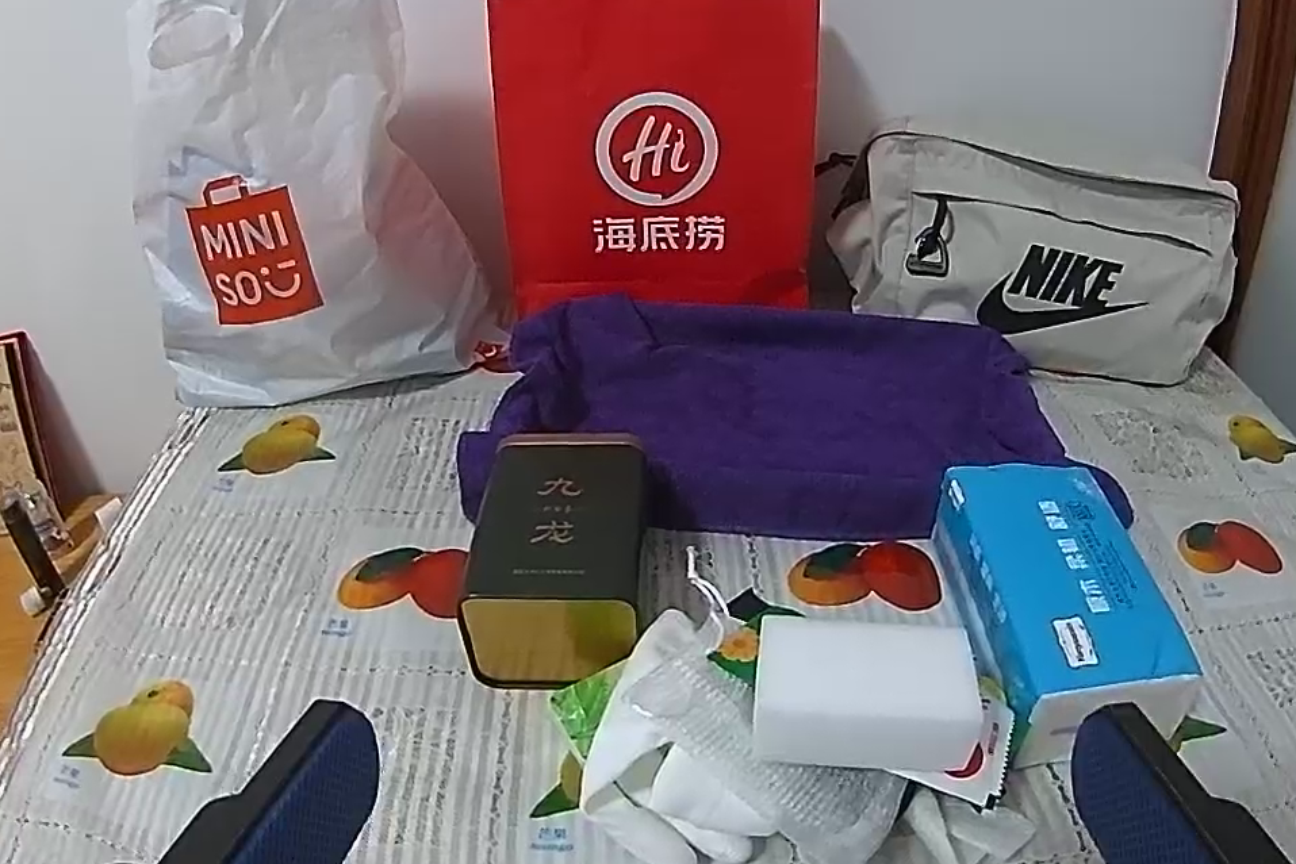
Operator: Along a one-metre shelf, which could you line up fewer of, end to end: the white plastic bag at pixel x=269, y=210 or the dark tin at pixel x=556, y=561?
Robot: The white plastic bag
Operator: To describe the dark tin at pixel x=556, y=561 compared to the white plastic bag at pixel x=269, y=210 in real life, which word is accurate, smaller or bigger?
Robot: Smaller
